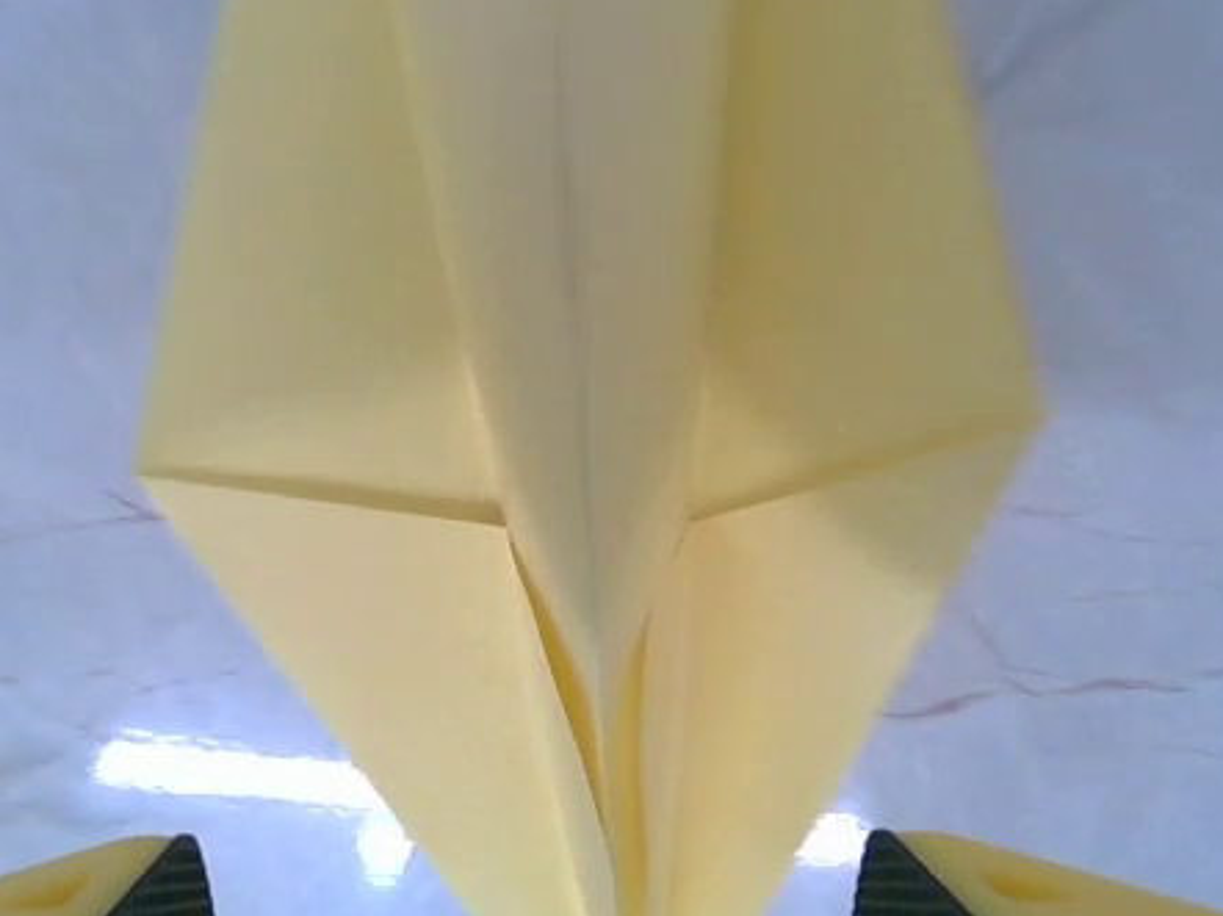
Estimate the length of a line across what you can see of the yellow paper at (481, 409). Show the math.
True size ≈ 12.4 cm
Endpoints: (162, 349), (985, 506)
Size in the image = sqrt((985 - 162)^2 + (506 - 349)^2) = 838 px
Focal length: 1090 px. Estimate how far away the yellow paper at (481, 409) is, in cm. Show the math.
Depth = focal length * true size / size in the image = 1090 * 12.4 / 838 = 16.1 cm
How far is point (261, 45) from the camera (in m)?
0.155
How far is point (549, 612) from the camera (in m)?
0.166
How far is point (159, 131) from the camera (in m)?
0.159
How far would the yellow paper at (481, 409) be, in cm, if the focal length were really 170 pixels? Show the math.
Depth = focal length * true size / size in the image = 170 * 12.4 / 838 = 2.5 cm
